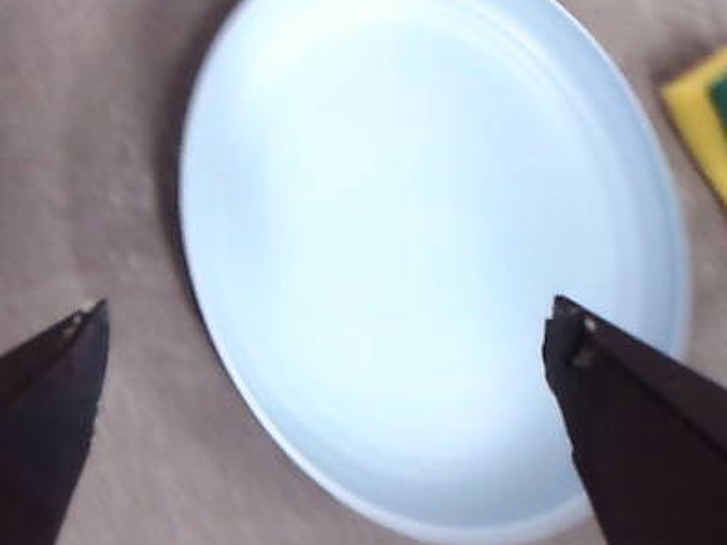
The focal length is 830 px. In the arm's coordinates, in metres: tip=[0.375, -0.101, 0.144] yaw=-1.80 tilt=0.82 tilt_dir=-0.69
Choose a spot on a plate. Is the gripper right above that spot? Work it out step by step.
Plate: at (419, 156)
Going straight down, the gripper lands at: (137, 393)
Gap right in the picture ≈ 0.096 m
Gap up in the picture ≈ 0.086 m
Picture right, in the arm's axes = (cos(yaw), sin(yaw)) = (cos(-1.80), sin(-1.80)) = (-0.227, -0.974)
Picture up, in the arm's axes = (-sin(yaw), cos(yaw)) = (0.974, -0.227)
Move = gap right * picture right + gap up * picture up = 0.096 * (-0.227, -0.974) + 0.086 * (0.974, -0.227) = (0.062, -0.113) m
Goal = tip + move = (0.375, -0.101) + (0.062, -0.113) = (0.437, -0.214) m
Length of the move = sqrt(0.062^2 + (-0.113)^2) = 0.129 m
Lined up (within 0.02 m)? 0.129 >= 0.02, so no
